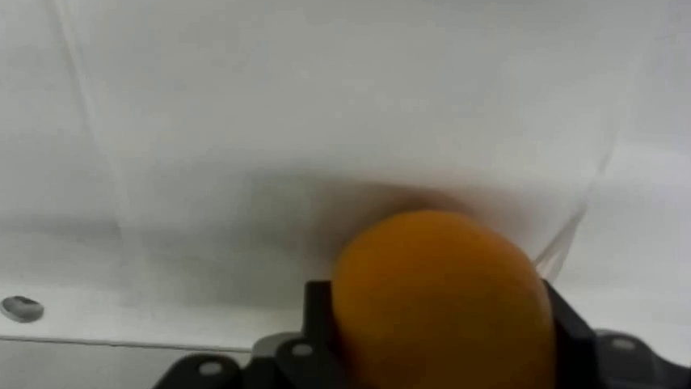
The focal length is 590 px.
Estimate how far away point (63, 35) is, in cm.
12.5
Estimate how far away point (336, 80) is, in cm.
13.5
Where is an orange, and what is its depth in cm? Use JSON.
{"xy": [444, 313], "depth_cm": 13.5}
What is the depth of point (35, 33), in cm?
12.5
